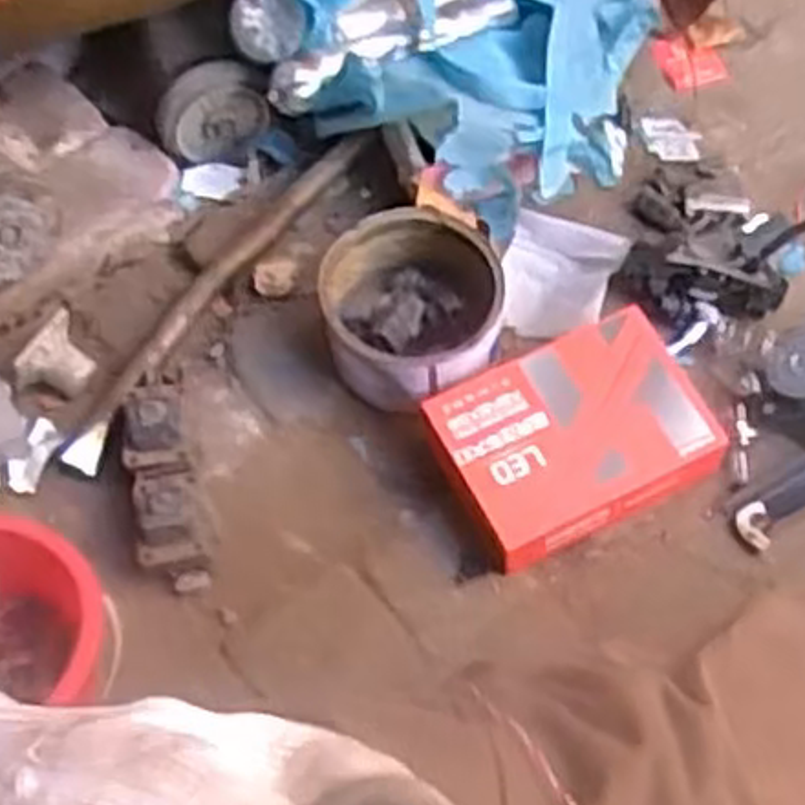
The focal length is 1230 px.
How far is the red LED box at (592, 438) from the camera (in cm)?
102.7
